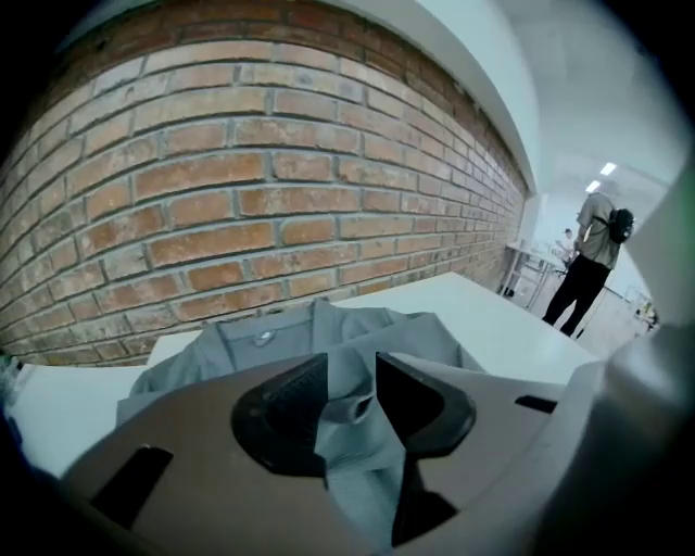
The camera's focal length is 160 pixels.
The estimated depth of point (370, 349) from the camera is 21.4 cm.
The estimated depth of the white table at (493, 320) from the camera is 28.4 cm.
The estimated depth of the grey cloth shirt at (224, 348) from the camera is 19.8 cm.
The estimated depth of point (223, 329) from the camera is 23.5 cm.
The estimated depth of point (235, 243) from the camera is 24.6 cm.
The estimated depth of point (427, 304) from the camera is 34.4 cm.
